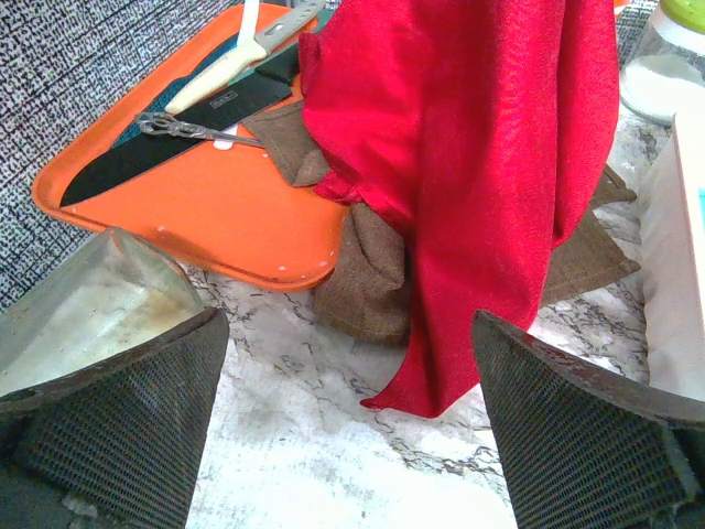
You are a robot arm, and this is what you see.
- Estimate the distance that separates the spot at (77, 82) and the spot at (242, 304). Measure in centimeters. No need to be exact. Tell me briefly.
- Straight line: 20 cm.
- What's the camera depth reading for the spot at (61, 427) in centimeters? No need to be exact. Tell me briefly.
- It's roughly 7 cm from the lens.
- Find how much deeper the spot at (657, 203) is than the spot at (539, 342) in this image. Measure in centimeters. No need to be exact. Tell me briefly.
- by 15 cm
- Distance of the spot at (77, 82) from the lens in centimeters? No need to be exact. Tell me briefly.
- 30 cm.
- Tell me the distance from the camera to the spot at (513, 122). Measure in centimeters. No need to be exact. Tell me briefly.
- Depth: 17 cm.
- I'd like the distance from the camera to the spot at (242, 304). Measure in centimeters. No need to be exact. Tell me briefly.
- Close to 25 cm.
